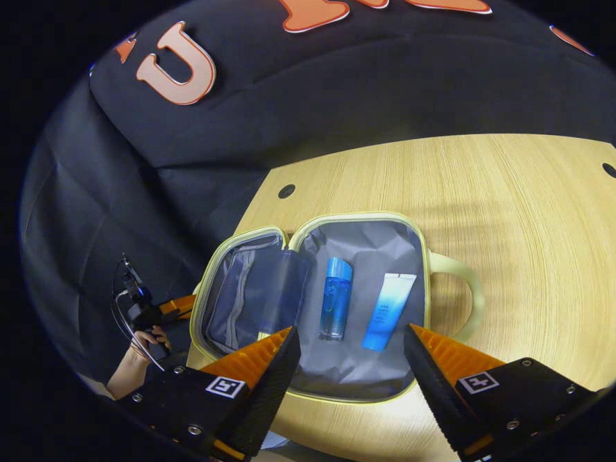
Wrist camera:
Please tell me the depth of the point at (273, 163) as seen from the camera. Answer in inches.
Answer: It's 27.0 in away.
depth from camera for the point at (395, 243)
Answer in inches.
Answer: The point at (395, 243) sits about 12.5 in away.
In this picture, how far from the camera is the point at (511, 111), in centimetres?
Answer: 25.2 cm, roughly.
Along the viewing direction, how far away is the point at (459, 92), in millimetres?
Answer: About 279 mm from the camera.
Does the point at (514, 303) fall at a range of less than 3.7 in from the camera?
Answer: No
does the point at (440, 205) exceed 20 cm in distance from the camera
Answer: Yes
